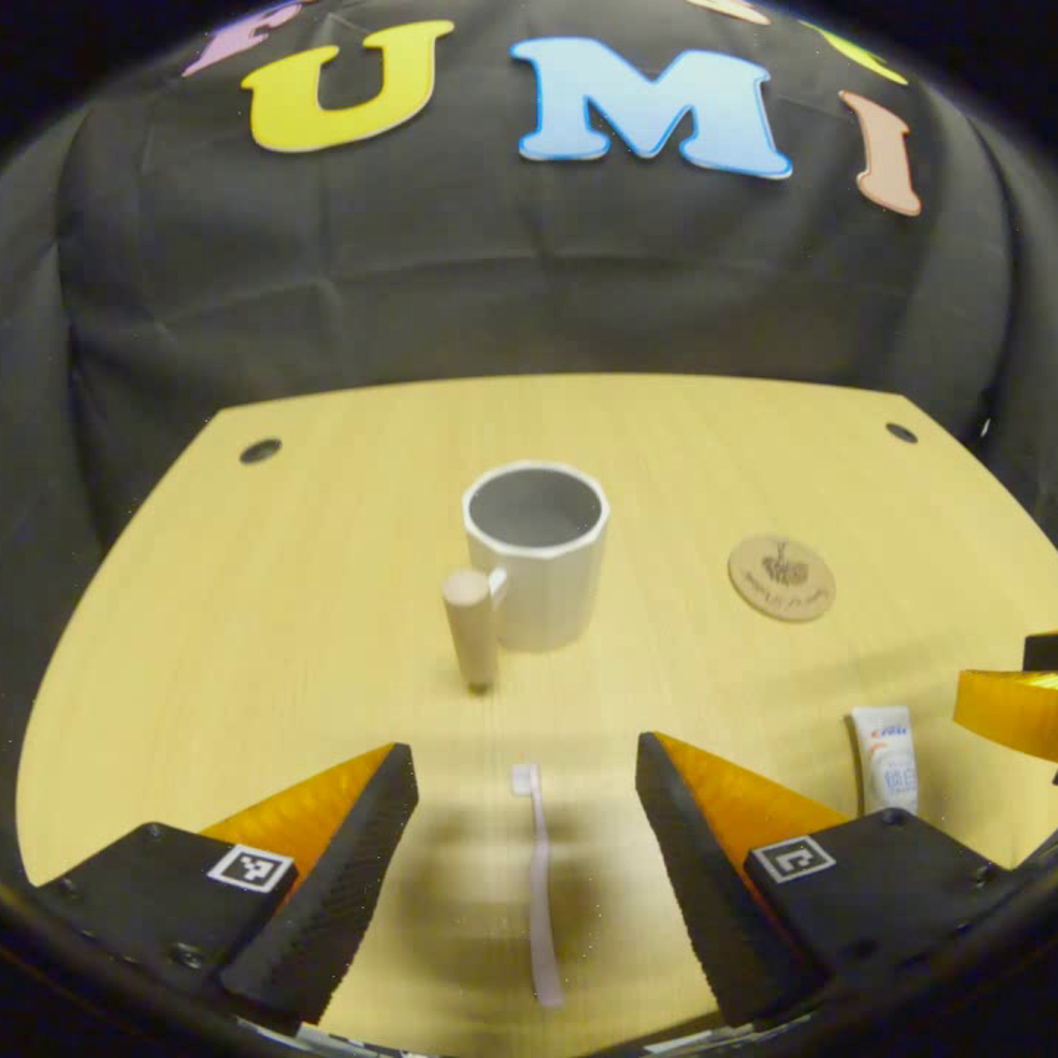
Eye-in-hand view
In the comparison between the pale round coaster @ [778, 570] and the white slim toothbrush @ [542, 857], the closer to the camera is the white slim toothbrush.
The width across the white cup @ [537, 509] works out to 0.070 meters.
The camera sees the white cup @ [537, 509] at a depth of 0.303 meters.
